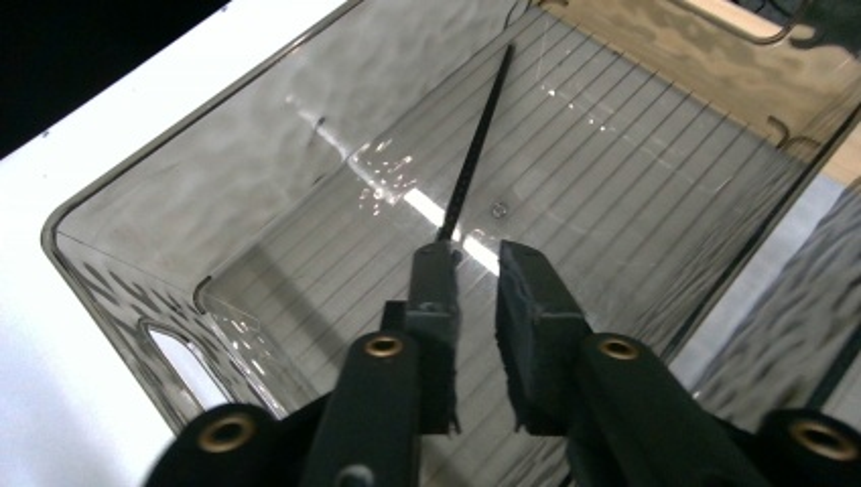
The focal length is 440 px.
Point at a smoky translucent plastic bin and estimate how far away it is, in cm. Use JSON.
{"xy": [234, 246], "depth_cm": 20.5}
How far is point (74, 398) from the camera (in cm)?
19.3
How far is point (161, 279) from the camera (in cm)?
18.2
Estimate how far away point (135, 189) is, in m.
0.147
